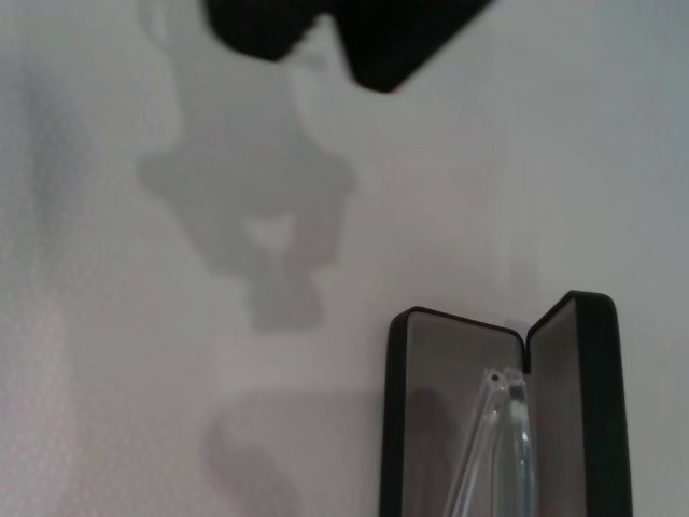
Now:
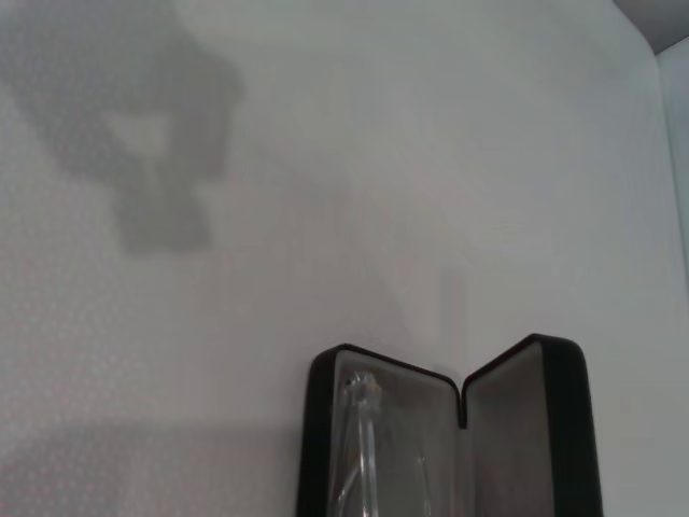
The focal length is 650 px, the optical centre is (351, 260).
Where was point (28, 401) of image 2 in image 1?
[175, 363]
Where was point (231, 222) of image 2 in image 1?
[316, 214]
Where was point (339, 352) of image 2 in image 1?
[411, 314]
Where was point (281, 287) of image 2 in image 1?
[361, 263]
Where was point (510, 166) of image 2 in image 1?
[583, 126]
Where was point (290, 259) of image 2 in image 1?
[367, 239]
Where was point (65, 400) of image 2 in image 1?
[201, 361]
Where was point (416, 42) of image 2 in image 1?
[480, 22]
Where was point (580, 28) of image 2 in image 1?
out of view
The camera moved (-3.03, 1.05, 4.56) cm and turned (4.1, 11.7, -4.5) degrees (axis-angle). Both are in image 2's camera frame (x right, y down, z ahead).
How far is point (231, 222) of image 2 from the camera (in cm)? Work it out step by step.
Same point in image 1: (316, 214)
Lens distortion: small
Corrected for the turn = (316, 214) rotated by (-4.1, -11.7, 4.5) degrees = (182, 252)
Shift in x = 182 - 231 = -49 px
Pixels from centre = 182 - 351 = -169 px
Depth = (focal length * move right - pixels from centre * move ahead) / shift = (650 * (-3.03) - (-169) * 4.56) / (-49) = (-1969.5 - (-770.64)) / (-49) = -1198.86 / (-49) = 24.5 cm
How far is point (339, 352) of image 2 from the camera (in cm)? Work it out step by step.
Same point in image 1: (411, 314)
Lens distortion: small
Corrected for the turn = (411, 314) rotated by (-4.1, -11.7, 4.5) degrees = (271, 361)
Shift in x = 271 - 339 = -68 px
Pixels from centre = 271 - 351 = -80 px
Depth = (focal length * move right - pixels from centre * move ahead) / shift = (650 * (-3.03) - (-80) * 4.56) / (-68) = (-1969.5 - (-364.8)) / (-68) = -1604.7 / (-68) = 23.6 cm
